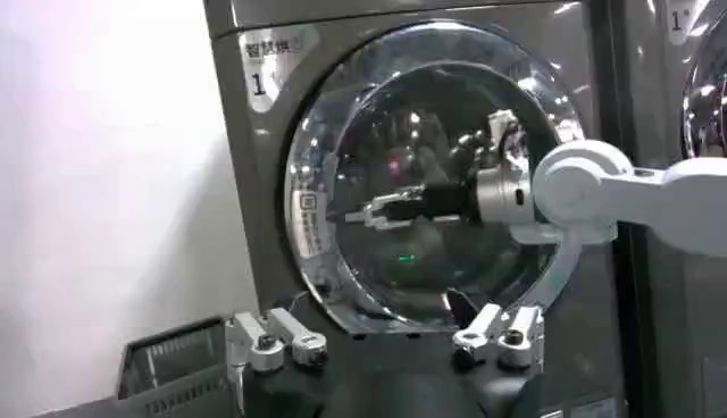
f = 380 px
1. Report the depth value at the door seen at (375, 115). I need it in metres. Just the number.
0.609
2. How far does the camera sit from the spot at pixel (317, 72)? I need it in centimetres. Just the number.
58.1
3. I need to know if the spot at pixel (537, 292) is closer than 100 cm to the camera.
yes
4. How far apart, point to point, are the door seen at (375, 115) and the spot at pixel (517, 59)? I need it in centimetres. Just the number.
25.1
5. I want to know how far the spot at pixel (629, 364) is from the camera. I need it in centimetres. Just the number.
78.4
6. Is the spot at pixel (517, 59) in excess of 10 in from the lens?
yes
